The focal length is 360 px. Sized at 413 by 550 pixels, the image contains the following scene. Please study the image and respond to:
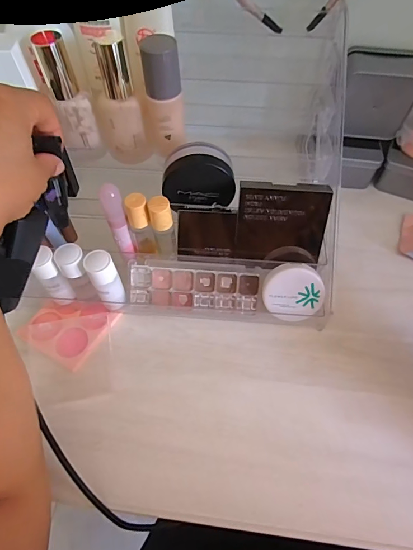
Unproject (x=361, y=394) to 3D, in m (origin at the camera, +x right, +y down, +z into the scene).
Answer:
(0.141, 0.108, 0.327)

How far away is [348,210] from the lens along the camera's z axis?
0.443 meters

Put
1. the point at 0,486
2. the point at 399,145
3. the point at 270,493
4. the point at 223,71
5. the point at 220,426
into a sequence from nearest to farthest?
1. the point at 0,486
2. the point at 270,493
3. the point at 220,426
4. the point at 223,71
5. the point at 399,145

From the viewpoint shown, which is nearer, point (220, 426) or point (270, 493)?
point (270, 493)

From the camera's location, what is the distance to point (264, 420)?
1.031ft

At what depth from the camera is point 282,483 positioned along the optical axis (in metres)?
0.288

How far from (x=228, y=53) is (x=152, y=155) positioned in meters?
0.141

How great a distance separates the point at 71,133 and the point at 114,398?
0.249 m

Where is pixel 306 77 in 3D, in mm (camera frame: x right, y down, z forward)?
(110, -216, 394)

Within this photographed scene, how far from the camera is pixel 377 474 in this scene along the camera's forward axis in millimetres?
294

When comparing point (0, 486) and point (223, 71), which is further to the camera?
point (223, 71)

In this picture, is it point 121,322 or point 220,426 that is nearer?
point 220,426

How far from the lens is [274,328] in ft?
1.172

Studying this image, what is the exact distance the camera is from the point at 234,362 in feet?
1.123

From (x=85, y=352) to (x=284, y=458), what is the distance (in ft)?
0.659

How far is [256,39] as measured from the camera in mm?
376

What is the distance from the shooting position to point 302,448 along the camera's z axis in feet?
0.989

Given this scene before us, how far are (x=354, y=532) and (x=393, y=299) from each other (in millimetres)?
221

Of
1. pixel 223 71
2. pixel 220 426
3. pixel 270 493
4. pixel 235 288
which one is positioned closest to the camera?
pixel 270 493

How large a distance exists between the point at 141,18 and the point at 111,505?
0.394 m

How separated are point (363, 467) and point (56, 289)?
12.20 inches

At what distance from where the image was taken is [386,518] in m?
0.278

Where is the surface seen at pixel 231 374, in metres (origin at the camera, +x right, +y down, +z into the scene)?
(0.023, 0.093, 0.338)
